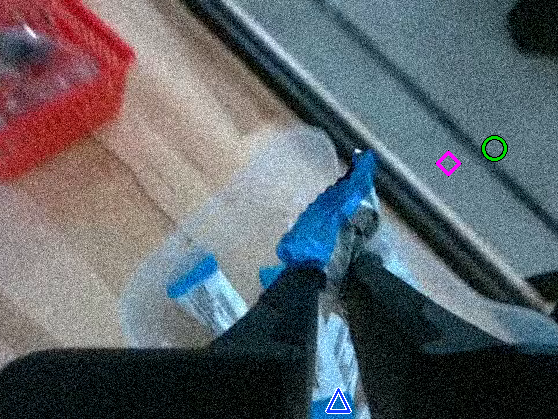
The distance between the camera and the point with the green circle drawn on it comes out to 60.4 inches.
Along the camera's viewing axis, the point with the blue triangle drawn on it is 8.2 inches out.
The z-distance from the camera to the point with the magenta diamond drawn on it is 57.4 inches.
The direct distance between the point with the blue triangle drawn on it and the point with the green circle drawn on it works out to 64.2 inches.
